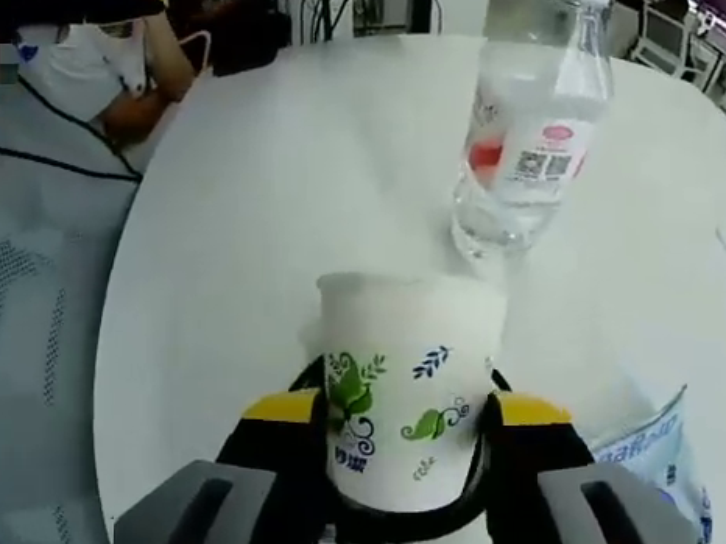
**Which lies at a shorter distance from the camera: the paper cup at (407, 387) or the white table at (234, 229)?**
the paper cup

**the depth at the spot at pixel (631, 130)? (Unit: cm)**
27.7 centimeters

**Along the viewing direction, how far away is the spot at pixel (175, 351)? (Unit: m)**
0.175 meters

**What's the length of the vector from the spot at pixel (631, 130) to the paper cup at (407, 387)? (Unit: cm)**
42.1 centimeters

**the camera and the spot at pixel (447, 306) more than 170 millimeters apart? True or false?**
false

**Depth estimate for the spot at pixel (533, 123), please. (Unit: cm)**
10.4 centimeters

